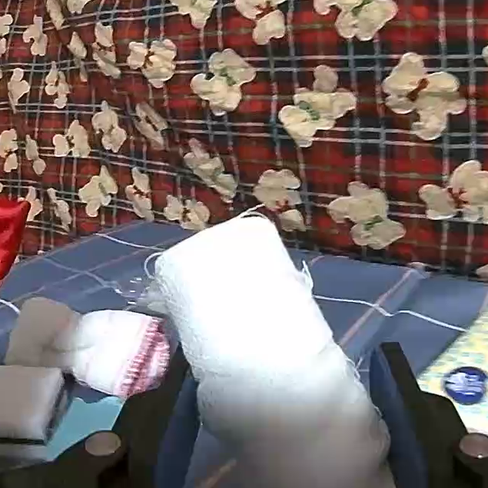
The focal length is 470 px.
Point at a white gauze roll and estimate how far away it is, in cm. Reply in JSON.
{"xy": [282, 394], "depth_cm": 9.3}
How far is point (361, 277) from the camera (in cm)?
44.7
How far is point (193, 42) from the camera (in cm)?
48.0
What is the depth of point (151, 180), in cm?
61.6
